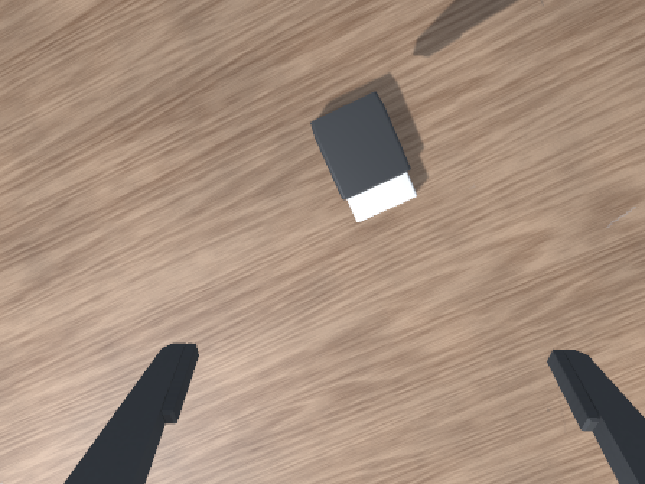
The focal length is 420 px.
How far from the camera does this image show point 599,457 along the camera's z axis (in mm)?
194

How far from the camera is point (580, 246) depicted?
0.18 m

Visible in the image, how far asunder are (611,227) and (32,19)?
0.26m

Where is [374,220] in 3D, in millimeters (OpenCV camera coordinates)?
(23, -10, 186)

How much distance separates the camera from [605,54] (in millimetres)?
172

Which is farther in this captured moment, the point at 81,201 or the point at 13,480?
the point at 13,480

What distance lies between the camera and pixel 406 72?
6.99 inches

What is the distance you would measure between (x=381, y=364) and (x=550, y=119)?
0.13 m

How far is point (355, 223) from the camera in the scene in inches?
7.35

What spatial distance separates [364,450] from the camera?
0.20 metres

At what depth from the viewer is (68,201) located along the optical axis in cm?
19.3

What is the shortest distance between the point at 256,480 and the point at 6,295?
0.15 meters

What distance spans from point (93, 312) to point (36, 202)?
5.6 centimetres

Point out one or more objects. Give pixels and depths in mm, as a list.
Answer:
- plug (364,156): 172 mm

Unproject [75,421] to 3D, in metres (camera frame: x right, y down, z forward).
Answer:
(-0.119, 0.087, 0.207)

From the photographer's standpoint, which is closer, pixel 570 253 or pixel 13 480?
pixel 570 253

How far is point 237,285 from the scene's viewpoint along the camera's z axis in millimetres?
194
